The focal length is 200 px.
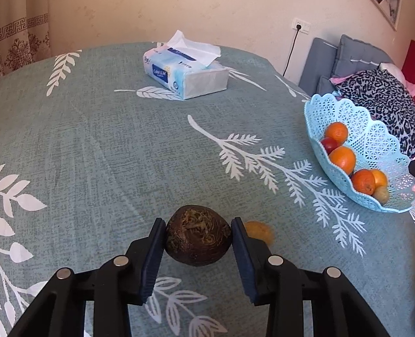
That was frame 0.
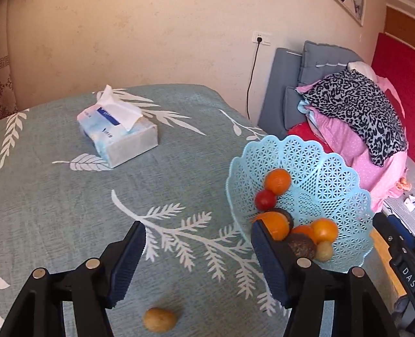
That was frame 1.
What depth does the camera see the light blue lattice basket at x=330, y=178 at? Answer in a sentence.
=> From the viewpoint of this photo, the light blue lattice basket at x=330, y=178 is 10.8 inches away.
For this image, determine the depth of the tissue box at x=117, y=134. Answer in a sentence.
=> The distance between the camera and the tissue box at x=117, y=134 comes out to 9.9 inches.
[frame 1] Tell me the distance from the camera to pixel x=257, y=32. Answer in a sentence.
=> From the lens, pixel x=257, y=32 is about 43.3 inches away.
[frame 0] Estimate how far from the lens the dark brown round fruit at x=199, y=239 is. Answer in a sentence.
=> In camera coordinates, the dark brown round fruit at x=199, y=239 has a depth of 4.0 inches.
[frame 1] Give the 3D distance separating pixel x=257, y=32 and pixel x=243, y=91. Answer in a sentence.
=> In the real scene, pixel x=257, y=32 and pixel x=243, y=91 are separated by 18.1 inches, point to point.
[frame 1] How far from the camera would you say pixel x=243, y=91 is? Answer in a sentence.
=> The camera is separated from pixel x=243, y=91 by 54.4 inches.
